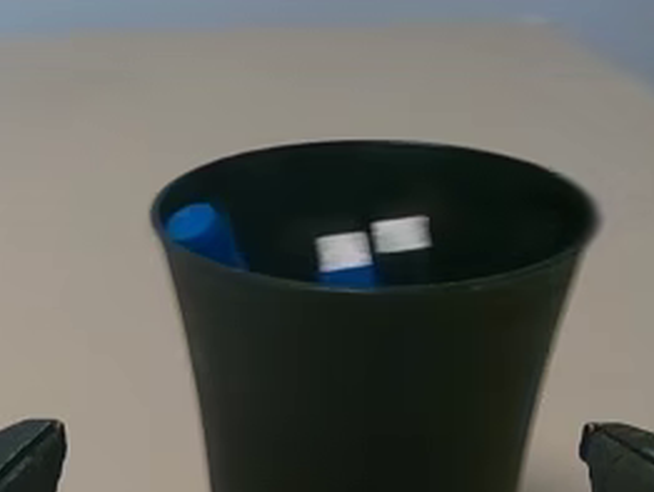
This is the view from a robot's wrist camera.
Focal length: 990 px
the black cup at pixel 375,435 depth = 167mm
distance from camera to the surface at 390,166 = 224mm
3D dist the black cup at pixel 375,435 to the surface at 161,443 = 154mm
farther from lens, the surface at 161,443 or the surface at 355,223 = the surface at 161,443
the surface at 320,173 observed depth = 223mm
